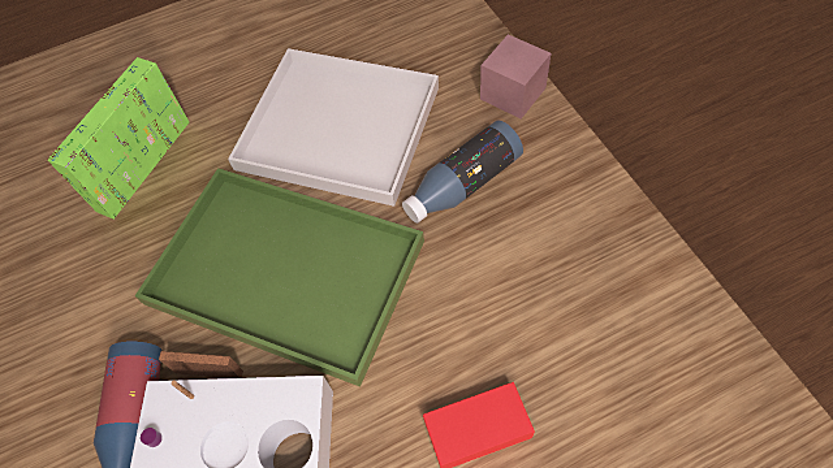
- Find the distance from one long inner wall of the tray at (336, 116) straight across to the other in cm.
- approximately 18.9 centimetres
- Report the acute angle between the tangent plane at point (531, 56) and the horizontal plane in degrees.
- approximately 0°
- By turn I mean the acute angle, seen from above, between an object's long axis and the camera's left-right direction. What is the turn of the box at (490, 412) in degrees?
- approximately 19°
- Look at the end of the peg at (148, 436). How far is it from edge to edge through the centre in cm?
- approximately 1.5 centimetres
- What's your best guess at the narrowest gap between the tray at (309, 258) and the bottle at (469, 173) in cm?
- approximately 1.0 centimetres
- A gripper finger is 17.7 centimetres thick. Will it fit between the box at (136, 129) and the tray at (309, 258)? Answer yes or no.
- no
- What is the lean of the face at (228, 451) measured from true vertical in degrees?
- approximately 90°
